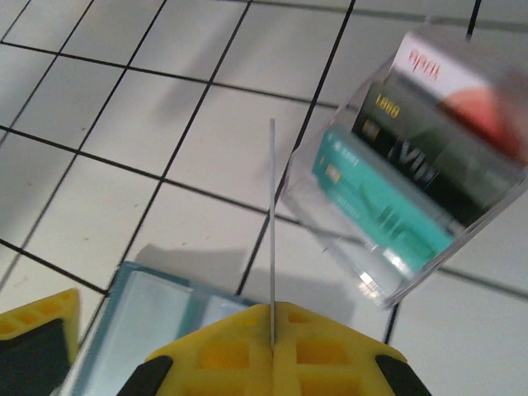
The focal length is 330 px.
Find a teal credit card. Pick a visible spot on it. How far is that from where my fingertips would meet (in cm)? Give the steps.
Where the fingertips would meet: pixel (271, 321), depth ≈ 9.3 cm
Teal credit card: pixel (413, 239), depth ≈ 17.7 cm
Ahead = object depth − fingertip depth = 17.7 − 9.3 = 8.4 cm
Right of the fingertips ≈ 8.0 cm
Down from the fingertips ≈ -1.4 cm
Distance = √(ahead² + right² + down²) = √(8.4² + 8.0² + (-1.4)²) = 11.7 cm
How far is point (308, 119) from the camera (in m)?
0.263
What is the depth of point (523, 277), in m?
0.194
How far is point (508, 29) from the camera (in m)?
0.250
